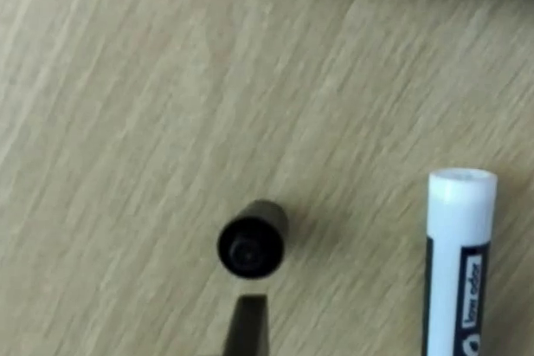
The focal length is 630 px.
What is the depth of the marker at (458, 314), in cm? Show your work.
Real size ≈ 1.7 cm
Edge pixels: (423, 313), (483, 315)
Size in the image = sqrt((483 - 423)^2 + (315 - 313)^2) = 60 px
Distance = focal length * real size / size in the image = 630 * 1.7 / 60 = 17.9 cm
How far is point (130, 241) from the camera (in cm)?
21.1
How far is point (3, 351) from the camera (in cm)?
22.8
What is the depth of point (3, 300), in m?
0.222
